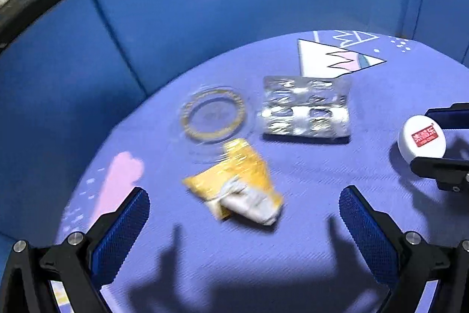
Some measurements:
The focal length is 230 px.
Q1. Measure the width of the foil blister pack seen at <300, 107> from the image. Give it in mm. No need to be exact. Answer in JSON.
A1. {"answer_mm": 48}

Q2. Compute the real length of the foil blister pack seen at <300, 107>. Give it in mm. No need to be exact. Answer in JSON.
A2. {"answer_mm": 76}

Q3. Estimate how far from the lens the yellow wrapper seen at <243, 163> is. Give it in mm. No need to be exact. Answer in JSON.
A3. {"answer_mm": 158}

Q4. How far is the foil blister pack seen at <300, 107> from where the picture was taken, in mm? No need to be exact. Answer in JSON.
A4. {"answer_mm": 195}

